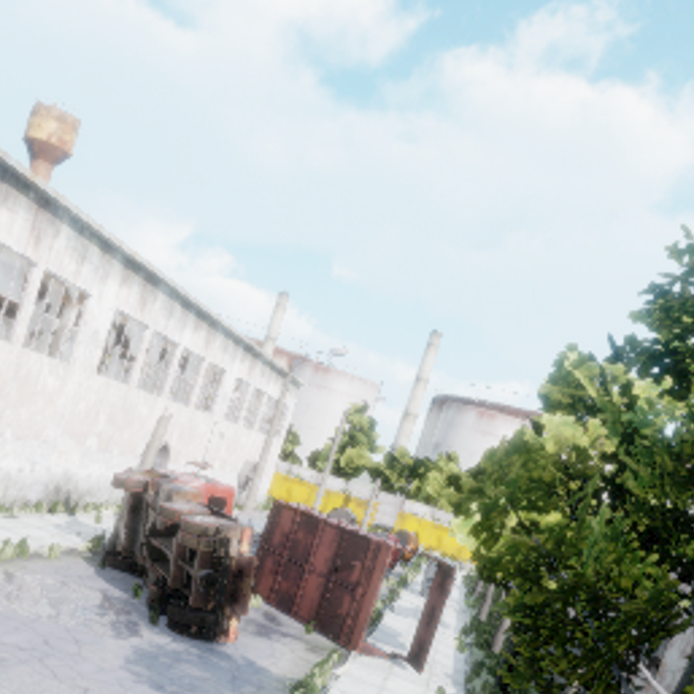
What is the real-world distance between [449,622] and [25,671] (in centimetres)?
2530

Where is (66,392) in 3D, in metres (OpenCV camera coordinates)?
(-10.06, 1.65, 29.78)

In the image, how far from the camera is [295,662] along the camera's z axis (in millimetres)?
19742

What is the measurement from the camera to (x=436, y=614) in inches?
910

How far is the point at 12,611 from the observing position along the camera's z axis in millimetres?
15955

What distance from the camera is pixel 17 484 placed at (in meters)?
27.8

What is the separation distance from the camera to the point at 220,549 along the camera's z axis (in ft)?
61.6

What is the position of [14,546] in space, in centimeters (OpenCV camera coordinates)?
(-854, 511, 2066)

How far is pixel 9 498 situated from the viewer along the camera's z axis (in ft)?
90.0

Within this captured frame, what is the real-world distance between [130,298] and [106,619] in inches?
694

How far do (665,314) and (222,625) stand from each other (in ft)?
41.5

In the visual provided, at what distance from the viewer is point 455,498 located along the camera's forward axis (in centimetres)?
3041

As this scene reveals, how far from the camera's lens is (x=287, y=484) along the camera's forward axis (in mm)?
79142

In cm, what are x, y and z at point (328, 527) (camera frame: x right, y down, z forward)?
(-63, 542, 2532)

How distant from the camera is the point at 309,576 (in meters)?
25.2
